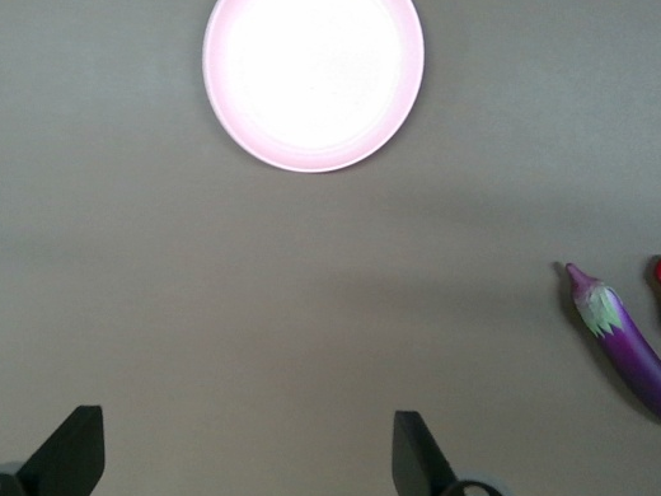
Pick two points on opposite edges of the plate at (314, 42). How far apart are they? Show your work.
Actual size ≈ 19.9 cm
Edge pixels: (204, 56), (422, 56)
Apparent size = 422 − 204 = 218 px
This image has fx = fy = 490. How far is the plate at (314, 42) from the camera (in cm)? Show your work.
Depth = focal length × actual size ÷ apparent size = 490 × 19.9 ÷ 218 = 44.7 cm
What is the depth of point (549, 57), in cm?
45.5
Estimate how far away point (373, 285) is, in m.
0.516
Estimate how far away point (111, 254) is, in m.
0.526
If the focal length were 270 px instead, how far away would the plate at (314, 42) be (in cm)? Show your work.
Depth = focal length × actual size ÷ apparent size = 270 × 19.9 ÷ 218 = 24.6 cm
